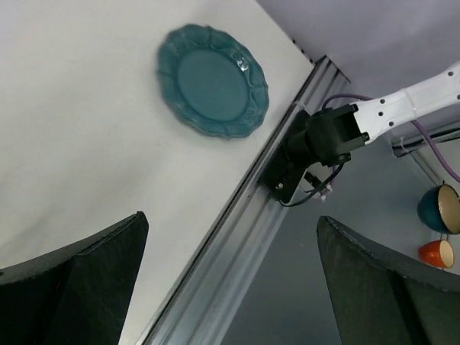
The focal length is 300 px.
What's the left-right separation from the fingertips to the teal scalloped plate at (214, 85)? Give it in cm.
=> left by 4.7 cm
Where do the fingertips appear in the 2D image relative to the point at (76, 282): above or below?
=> above
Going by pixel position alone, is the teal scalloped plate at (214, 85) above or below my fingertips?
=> above
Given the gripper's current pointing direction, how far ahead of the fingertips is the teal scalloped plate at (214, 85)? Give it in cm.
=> approximately 37.2 cm
